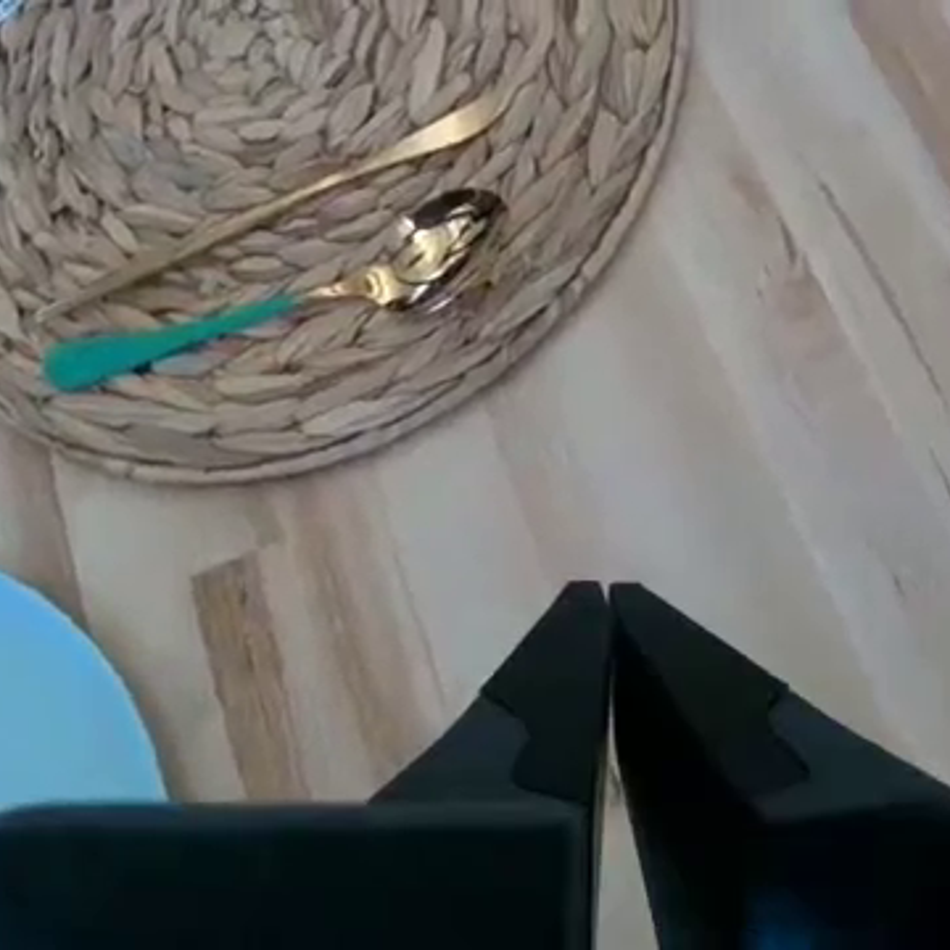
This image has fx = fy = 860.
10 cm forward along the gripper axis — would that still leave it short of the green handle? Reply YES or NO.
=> YES.
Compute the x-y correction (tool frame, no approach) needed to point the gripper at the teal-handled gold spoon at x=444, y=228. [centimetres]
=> Left by 4.7 cm / up by 3.1 cm.
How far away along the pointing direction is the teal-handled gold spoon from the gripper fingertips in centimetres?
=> 24.4 cm.
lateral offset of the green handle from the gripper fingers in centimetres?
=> Left by 19.4 cm.
